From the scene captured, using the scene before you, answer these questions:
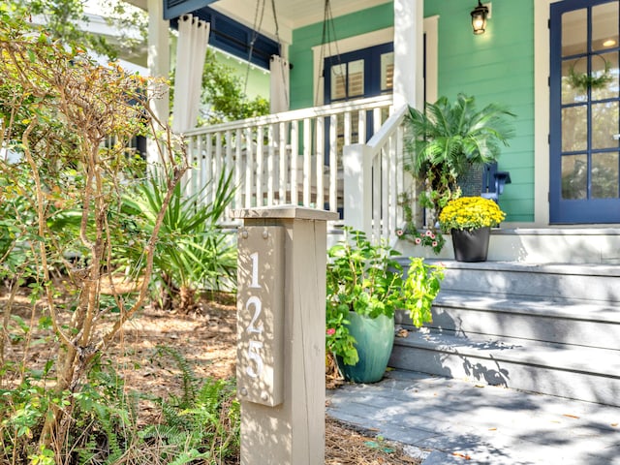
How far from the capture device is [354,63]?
18.9ft

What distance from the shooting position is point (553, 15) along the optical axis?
4359 millimetres

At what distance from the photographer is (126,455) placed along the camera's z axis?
49.5 inches

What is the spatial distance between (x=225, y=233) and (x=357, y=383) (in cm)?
166

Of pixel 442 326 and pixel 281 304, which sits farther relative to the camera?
pixel 442 326

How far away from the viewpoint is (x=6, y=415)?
4.58 feet

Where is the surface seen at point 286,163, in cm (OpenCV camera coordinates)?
(-21, -61, 403)

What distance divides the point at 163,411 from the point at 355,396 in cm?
98

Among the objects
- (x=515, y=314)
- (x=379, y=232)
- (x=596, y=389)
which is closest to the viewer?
(x=596, y=389)

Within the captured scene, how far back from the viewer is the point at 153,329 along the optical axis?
3100 mm

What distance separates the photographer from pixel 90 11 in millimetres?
7367

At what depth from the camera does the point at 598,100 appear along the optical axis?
165 inches

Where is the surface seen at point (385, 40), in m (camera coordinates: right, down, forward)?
(0.89, -2.28, 5.45)

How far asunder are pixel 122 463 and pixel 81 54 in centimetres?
115

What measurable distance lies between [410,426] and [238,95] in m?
6.86

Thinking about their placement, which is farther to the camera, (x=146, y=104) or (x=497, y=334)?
(x=497, y=334)

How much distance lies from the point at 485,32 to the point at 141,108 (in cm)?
431

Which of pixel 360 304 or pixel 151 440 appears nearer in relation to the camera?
pixel 151 440

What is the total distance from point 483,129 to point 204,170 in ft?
9.00

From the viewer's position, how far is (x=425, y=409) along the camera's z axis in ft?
6.66

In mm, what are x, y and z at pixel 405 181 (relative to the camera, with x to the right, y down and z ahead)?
(734, -391, 3545)

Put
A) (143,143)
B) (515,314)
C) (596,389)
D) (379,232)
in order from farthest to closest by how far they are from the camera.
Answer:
1. (143,143)
2. (379,232)
3. (515,314)
4. (596,389)

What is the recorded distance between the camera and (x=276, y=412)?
1.24 m
